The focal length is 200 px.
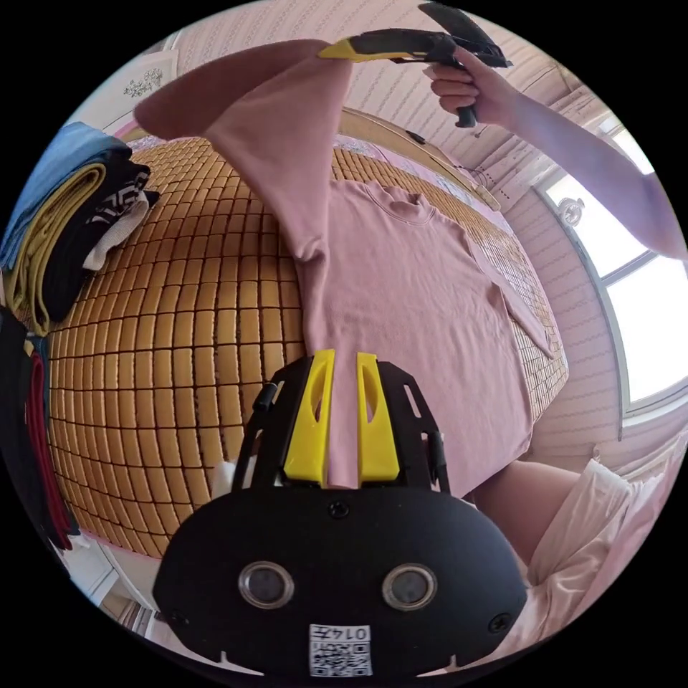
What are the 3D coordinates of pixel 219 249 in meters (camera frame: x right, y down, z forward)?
(-0.163, -0.129, 0.207)

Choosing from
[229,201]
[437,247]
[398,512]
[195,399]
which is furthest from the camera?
[437,247]

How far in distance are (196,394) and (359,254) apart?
10.94 inches

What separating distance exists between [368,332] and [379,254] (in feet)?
0.47

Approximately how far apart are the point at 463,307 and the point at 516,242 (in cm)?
113.0

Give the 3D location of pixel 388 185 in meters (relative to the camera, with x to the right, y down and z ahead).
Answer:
(0.103, -0.431, 0.412)

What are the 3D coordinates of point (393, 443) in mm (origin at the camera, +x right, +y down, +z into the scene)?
(17, 34, 70)

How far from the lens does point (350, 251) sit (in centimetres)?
27.9

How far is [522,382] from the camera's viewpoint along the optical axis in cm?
37.1

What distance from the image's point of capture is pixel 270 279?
0.22m

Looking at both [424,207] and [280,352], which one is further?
[424,207]

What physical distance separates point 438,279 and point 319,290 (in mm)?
241

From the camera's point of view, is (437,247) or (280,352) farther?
(437,247)

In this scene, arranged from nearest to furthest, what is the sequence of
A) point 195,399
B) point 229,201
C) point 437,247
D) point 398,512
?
point 398,512
point 195,399
point 229,201
point 437,247

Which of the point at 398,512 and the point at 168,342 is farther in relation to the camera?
the point at 168,342

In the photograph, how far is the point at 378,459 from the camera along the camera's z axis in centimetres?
6.5

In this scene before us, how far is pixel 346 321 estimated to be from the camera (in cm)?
24.2

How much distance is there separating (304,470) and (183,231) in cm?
32.2

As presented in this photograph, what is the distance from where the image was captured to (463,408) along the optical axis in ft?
0.92

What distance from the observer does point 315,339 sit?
217mm

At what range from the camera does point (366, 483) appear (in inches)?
2.38

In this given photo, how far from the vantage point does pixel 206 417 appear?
0.529 feet

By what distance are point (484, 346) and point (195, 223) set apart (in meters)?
0.53
